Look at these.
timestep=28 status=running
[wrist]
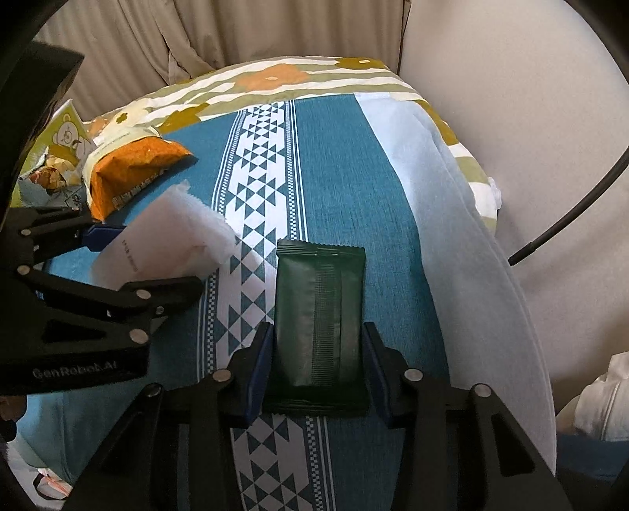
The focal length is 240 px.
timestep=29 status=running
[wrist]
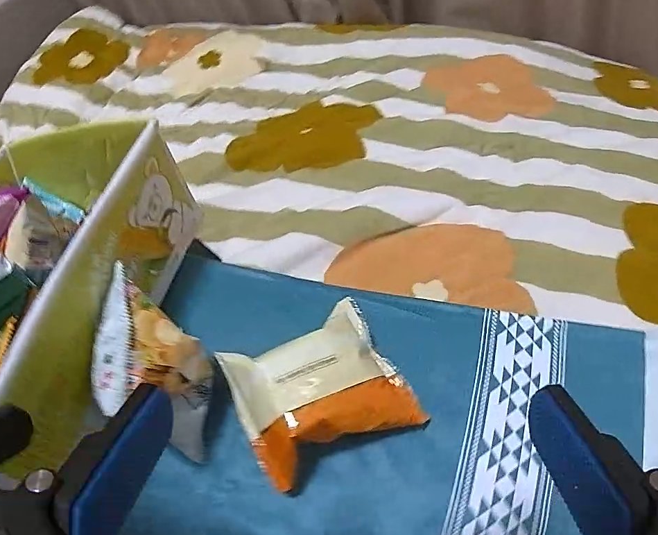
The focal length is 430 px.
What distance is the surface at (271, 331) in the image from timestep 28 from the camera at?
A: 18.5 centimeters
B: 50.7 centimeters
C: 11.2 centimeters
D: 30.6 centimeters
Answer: C
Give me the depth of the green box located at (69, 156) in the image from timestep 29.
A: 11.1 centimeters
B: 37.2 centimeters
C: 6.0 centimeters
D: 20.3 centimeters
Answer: B
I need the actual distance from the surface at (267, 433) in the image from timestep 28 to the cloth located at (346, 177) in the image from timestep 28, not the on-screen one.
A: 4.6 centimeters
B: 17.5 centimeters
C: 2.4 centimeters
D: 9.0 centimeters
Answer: B
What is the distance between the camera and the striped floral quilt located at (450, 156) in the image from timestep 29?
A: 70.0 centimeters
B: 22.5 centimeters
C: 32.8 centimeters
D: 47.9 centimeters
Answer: A
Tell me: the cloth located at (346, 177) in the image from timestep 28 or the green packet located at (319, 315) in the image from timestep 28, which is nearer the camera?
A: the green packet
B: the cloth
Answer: A
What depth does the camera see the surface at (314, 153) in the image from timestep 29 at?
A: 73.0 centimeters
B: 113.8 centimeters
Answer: A
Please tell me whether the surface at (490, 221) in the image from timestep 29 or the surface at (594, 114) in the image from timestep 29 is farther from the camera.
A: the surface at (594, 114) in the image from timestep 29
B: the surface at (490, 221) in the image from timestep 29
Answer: A
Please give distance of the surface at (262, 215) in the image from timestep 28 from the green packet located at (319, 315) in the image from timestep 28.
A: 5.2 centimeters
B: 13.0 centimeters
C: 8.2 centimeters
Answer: C
